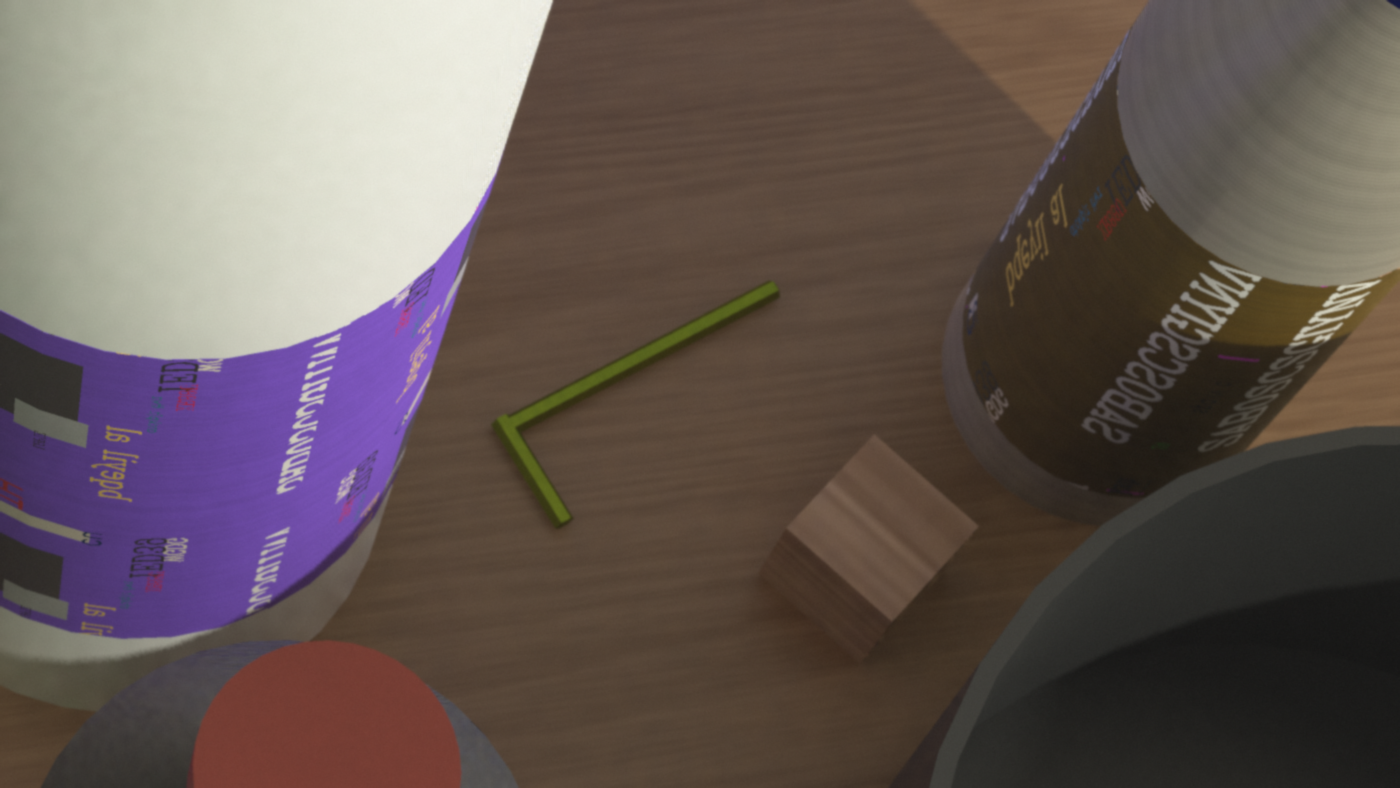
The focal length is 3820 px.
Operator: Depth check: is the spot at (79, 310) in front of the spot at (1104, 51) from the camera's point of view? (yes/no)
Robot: yes
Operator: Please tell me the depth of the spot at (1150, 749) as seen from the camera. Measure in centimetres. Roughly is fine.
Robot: 64
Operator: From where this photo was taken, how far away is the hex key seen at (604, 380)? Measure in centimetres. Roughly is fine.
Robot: 65
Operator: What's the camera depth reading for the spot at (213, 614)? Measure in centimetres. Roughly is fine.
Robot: 58
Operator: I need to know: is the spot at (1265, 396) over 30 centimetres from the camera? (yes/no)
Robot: yes
